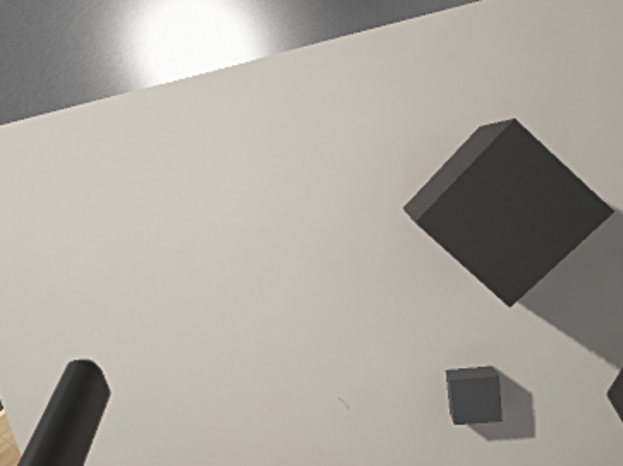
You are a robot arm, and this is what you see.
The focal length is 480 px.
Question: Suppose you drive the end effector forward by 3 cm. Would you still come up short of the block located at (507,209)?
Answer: Yes.

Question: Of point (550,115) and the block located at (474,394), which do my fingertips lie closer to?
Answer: The block located at (474,394).

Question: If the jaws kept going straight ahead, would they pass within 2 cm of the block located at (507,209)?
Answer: No.

